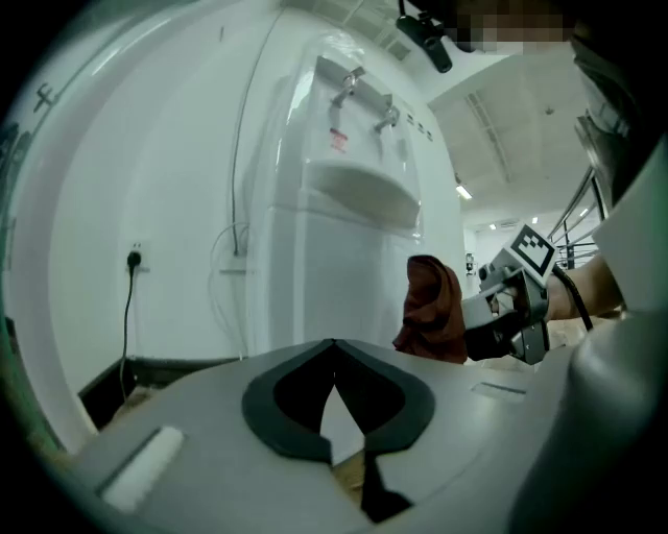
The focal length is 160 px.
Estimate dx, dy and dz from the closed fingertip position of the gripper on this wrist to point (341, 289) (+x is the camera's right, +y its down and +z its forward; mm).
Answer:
(3, -26, 65)

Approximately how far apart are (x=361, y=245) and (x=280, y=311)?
0.12 metres

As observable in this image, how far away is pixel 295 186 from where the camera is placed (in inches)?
5.94

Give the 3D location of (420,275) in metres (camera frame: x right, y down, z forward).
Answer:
(0.096, 0.012, 0.159)

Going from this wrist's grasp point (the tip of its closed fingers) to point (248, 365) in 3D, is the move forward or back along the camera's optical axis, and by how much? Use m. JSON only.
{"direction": "back", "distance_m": 0.043}

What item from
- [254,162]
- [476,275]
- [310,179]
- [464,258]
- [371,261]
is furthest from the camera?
[476,275]

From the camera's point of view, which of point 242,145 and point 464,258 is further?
point 464,258

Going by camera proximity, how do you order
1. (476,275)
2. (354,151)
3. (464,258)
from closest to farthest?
(354,151) < (464,258) < (476,275)

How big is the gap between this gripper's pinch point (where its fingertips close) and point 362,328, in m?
0.09

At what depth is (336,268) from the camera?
17.2cm

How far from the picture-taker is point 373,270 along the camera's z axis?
203 millimetres

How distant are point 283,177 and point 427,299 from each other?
0.653 feet

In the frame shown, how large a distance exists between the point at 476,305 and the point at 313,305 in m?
0.17

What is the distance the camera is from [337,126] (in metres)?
0.22

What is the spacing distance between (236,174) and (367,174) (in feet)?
1.32

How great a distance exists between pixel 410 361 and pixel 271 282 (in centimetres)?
12.3

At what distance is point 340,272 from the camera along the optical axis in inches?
6.88

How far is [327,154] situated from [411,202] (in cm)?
14.6

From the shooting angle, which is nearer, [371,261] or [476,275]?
[371,261]

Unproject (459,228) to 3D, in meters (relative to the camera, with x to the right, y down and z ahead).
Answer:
(1.032, -0.293, 1.057)

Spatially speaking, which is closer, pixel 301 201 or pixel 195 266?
pixel 301 201

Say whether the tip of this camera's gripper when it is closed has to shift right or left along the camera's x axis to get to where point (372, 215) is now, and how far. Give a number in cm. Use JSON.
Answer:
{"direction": "right", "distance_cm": 4.5}

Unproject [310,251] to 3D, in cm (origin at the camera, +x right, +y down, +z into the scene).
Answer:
(-2.2, -1.3, 15.7)

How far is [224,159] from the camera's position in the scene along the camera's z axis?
13.84 inches

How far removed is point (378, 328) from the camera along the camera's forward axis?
206mm

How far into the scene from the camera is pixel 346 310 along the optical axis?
178 mm

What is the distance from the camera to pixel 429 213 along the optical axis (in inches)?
32.46
